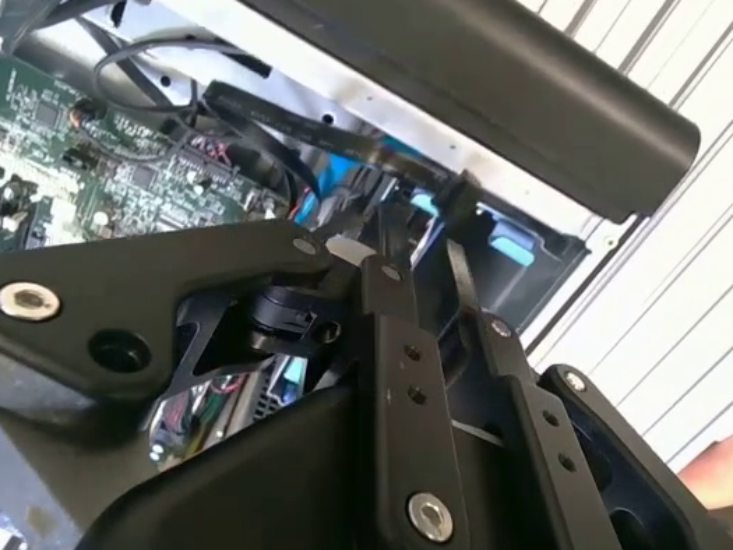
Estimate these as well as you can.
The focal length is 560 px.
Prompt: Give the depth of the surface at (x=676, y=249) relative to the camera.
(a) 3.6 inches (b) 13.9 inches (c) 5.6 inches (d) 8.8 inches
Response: b

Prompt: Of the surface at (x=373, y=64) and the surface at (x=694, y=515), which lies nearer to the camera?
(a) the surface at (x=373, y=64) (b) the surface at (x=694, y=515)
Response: b

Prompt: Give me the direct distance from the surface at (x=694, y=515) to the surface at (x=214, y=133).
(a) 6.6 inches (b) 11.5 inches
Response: b

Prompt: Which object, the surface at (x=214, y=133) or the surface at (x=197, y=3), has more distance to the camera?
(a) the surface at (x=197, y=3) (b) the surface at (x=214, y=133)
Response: b

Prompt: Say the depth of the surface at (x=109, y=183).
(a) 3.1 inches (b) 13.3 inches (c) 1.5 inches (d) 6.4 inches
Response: b

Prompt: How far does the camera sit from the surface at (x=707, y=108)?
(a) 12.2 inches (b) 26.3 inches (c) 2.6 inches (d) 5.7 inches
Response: a

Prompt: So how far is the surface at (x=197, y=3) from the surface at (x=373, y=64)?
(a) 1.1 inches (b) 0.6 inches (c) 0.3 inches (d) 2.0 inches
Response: d

